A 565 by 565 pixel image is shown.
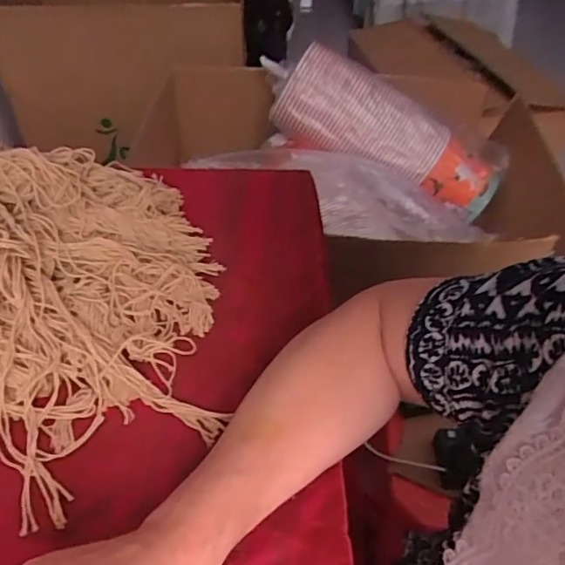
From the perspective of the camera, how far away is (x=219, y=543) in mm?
293

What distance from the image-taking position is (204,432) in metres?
0.392

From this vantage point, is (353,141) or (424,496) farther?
(353,141)

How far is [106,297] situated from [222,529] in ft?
0.762

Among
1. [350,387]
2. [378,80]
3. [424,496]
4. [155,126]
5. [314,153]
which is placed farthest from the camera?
[155,126]

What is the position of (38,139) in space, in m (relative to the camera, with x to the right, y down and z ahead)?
(-0.719, -0.420, 1.593)

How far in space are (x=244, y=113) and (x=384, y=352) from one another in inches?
47.37

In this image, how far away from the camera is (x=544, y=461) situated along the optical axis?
257 millimetres

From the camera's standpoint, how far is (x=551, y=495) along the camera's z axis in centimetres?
24.3

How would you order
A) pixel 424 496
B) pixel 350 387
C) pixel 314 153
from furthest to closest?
pixel 314 153, pixel 424 496, pixel 350 387

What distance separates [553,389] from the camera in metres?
0.263

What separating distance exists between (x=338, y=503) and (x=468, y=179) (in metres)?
0.831

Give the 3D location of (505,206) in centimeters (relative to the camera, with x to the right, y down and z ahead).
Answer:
(43.4, -14.9, 105.2)

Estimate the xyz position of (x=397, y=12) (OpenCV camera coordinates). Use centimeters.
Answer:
(51.8, -122.0, 244.2)

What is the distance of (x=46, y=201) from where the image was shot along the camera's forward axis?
49.2 centimetres

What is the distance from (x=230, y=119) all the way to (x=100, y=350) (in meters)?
1.163

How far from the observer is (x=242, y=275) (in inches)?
20.17

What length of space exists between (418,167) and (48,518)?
87.9cm

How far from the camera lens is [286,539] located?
1.112ft

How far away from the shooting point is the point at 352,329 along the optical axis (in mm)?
375

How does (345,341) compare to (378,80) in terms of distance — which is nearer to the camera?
(345,341)

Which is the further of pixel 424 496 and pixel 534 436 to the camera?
pixel 424 496

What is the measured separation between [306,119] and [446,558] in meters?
0.872
